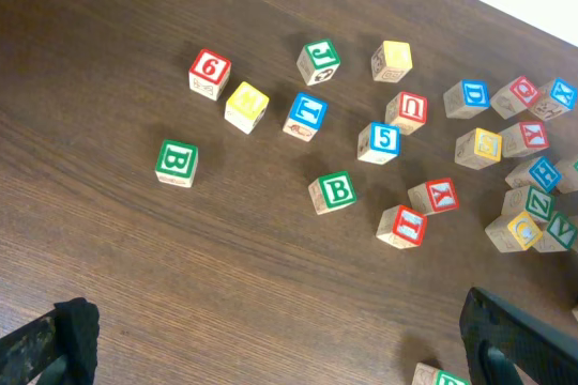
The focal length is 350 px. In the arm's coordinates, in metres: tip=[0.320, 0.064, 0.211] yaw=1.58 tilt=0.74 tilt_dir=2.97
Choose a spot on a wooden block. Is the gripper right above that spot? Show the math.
Wooden block: at (478, 144)
Spot straight below the gripper: (225, 297)
Error right in the image ≈ 0.253 m
Error up in the image ≈ 0.155 m
Image right, in the arm's axes = (cos(yaw), sin(yaw)) = (cos(1.58), sin(1.58)) = (-0.009, 1.000)
Image up, in the arm's axes = (-sin(yaw), cos(yaw)) = (-1.000, -0.009)
Move = error right × image right + error up × image up = 0.253 × (-0.009, 1.000) + 0.155 × (-1.000, -0.009) = (-0.157, 0.252) m
Target = tip + move = (0.320, 0.064) + (-0.157, 0.252) = (0.163, 0.316) m
Length of the move = √((-0.157)² + 0.252²) = 0.297 m
Lined up (within 0.02 m)? 0.297 ≥ 0.02, so no
